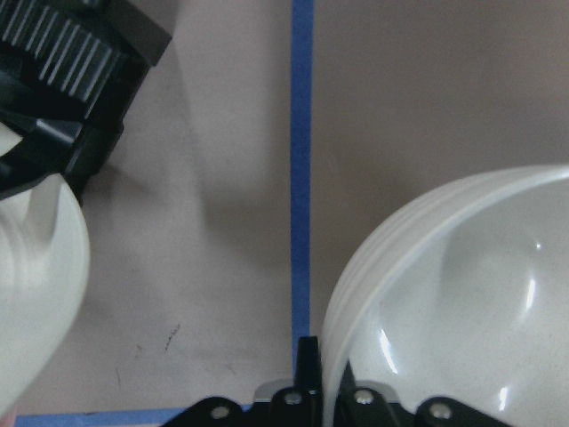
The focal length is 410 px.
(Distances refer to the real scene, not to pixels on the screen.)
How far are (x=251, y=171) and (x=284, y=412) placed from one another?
0.12m

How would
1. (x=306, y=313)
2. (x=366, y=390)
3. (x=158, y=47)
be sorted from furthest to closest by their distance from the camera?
(x=306, y=313), (x=158, y=47), (x=366, y=390)

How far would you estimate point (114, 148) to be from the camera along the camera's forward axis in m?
0.19

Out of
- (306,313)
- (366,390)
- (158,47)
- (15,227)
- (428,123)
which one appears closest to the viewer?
(366,390)

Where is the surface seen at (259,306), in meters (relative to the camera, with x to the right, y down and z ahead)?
(-0.015, 0.048, 0.218)

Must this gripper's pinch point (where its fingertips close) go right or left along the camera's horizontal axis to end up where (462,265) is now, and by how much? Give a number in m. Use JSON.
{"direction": "right", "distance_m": 0.069}

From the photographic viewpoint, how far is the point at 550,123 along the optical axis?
0.20 metres

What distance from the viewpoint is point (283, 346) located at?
8.84 inches

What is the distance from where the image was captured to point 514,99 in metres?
0.20

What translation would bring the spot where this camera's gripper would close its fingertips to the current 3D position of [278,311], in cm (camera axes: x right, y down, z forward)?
(-1.7, -0.6, 5.9)

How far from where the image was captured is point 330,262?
0.21 metres

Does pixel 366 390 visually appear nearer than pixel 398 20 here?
Yes

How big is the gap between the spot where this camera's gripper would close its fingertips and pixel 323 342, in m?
0.02

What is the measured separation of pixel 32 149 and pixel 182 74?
69 millimetres

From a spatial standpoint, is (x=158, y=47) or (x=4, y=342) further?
(x=158, y=47)

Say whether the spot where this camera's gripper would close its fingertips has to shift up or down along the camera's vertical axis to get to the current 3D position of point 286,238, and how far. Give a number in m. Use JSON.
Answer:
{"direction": "up", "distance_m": 0.045}

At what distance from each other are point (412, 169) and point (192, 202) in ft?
0.36

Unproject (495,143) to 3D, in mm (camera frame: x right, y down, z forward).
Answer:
(104, -36, 205)

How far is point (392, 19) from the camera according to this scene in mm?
187

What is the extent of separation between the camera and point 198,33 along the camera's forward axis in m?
0.18

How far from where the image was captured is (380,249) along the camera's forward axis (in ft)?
0.44

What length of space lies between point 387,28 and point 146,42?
0.347 ft

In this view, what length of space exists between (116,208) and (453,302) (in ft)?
0.55

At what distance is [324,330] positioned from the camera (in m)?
0.15

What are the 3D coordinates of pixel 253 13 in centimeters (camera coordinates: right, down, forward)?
(-1.5, -8.9, 18.2)

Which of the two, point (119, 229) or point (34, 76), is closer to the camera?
point (34, 76)

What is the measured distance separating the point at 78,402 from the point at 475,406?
8.05 inches
